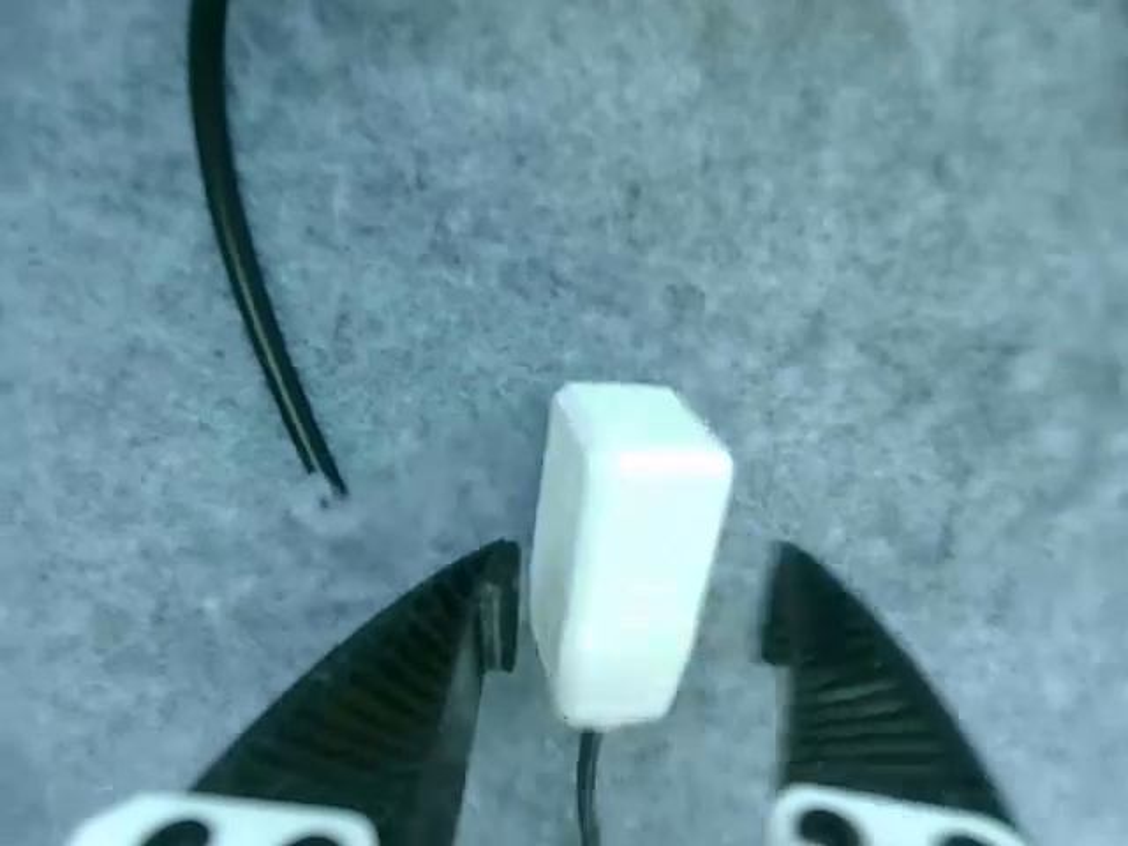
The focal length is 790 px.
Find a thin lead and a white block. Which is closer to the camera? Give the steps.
Thin lead: at (587, 783), depth ≈ 16.1 cm
White block: at (626, 476), depth ≈ 11.3 cm
Compare the depths: 11.3 < 16.1
Closer: white block
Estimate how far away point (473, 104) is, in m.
0.128
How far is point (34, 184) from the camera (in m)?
0.134
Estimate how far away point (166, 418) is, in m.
0.146
